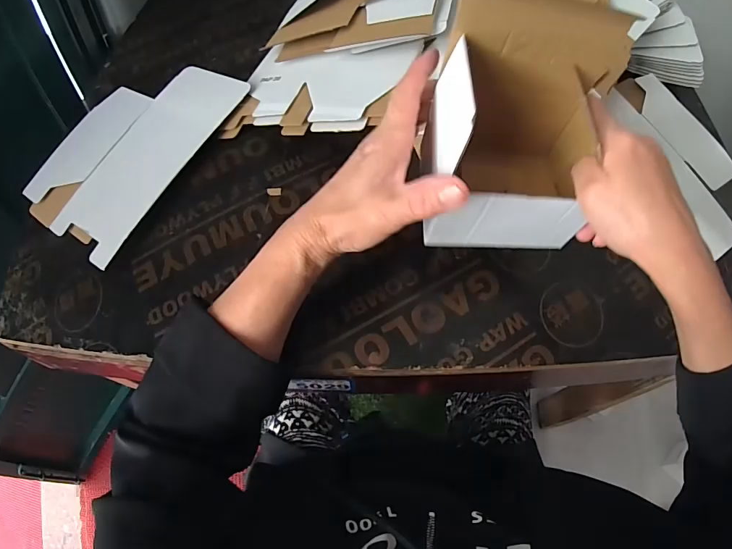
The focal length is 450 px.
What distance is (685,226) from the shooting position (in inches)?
8.38

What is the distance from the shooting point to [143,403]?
0.287m

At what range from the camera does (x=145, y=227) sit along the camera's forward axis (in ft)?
1.329

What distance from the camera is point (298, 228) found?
0.290 meters

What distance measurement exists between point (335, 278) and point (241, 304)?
0.113 m

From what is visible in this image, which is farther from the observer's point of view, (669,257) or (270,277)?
(270,277)

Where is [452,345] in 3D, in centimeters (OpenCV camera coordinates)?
(7.1, 5.9, 35.9)

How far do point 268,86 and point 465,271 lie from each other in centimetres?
29.4

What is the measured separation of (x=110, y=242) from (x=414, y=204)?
305mm

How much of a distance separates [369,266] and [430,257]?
2.16 inches

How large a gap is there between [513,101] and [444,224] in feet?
0.355

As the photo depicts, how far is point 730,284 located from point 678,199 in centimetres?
26.6

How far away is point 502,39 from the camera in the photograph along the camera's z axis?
0.243m

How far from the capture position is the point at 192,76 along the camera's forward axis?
468 millimetres

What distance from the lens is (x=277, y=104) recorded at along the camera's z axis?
17.02 inches

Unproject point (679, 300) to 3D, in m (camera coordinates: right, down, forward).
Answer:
(0.186, 0.016, 0.219)

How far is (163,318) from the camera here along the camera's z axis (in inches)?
14.36

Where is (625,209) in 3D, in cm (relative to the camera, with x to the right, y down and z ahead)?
(15.0, -3.9, 22.7)

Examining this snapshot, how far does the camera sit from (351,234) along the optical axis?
0.275 meters
